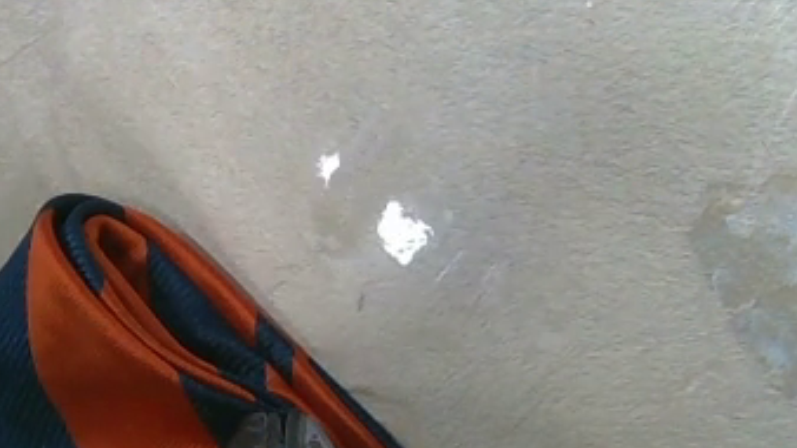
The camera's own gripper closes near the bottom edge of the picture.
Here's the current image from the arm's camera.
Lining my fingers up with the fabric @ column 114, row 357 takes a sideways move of 2.6 centimetres left.
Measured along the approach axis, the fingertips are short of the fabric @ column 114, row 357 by 0.6 centimetres.
